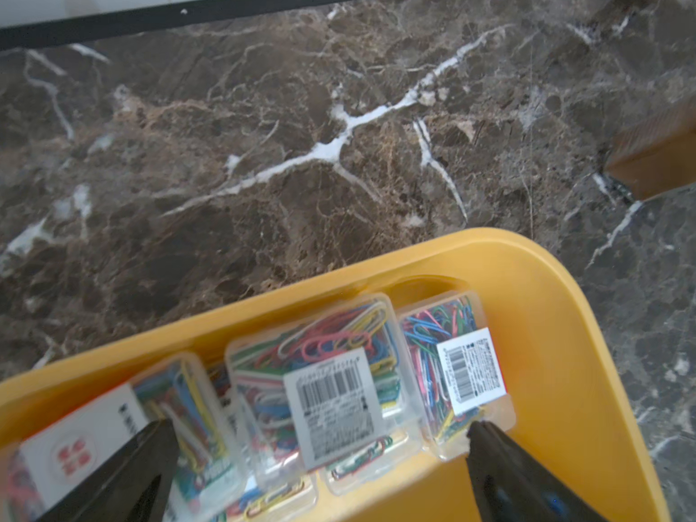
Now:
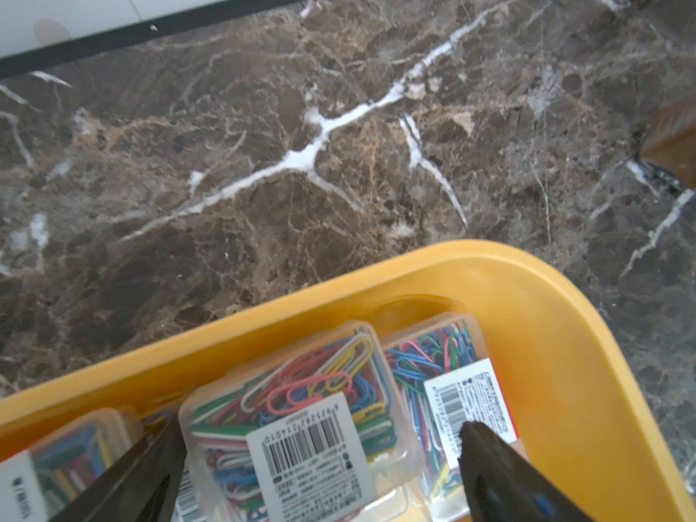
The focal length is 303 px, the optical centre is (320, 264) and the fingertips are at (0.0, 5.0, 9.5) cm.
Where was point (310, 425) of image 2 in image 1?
[336, 372]
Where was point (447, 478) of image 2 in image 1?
[450, 424]
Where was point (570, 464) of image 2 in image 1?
[548, 410]
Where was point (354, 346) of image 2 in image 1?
[374, 312]
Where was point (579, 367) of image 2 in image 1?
[562, 332]
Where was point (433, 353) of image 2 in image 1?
[443, 321]
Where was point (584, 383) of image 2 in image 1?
[565, 345]
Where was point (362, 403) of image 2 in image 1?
[377, 358]
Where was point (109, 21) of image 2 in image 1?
[139, 1]
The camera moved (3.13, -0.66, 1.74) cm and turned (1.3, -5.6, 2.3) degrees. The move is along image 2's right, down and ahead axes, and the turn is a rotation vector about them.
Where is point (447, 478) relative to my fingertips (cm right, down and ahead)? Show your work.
Match in image 1: (450, 424)
Lens distortion: small
Corrected for the turn = (450, 424) rotated by (-1.3, 5.6, -2.3) degrees = (496, 435)
Parallax in x = 496 − 447 = 49 px
Pixels from centre = 496 − 320 = 176 px
Depth = (focal length × move right − pixels from centre × move ahead) / parallax = (303 × 3.13 − 176 × 1.74) / 49 = (948.39 − 306.24) / 49 = 642.15 / 49 = 13.1 cm
Right of the camera ≈ 5.5 cm
Down from the camera ≈ 8.7 cm
From the fingertips = (right, down, depth) − fingertips = (5.5, 8.7, 13.1) − (0.0, 5.0, 9.5) = (5.5, 3.7, 3.6) cm
Between the fingers? no
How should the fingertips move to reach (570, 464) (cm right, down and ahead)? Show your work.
Match in image 1: (548, 410)
Lens distortion: small
Corrected for the turn = (548, 410) rotated by (-1.3, 5.6, -2.3) degrees = (608, 421)
Parallax in y = 421 − 464 = -43 px
Pixels from centre = 421 − 264 = 157 px
Depth = (focal length × move down − pixels from centre × move ahead) / parallax = (303 × (-0.66) − 157 × 1.74) / (-43) = (-199.98 − 273.18) / (-43) = -473.16 / (-43) = 11.0 cm
Right of the camera ≈ 9.1 cm
Down from the camera ≈ 6.8 cm
From the fingertips = (right, down, depth) − fingertips = (9.1, 6.8, 11.0) − (0.0, 5.0, 9.5) = (9.1, 1.8, 1.5) cm
Between the fingers? no
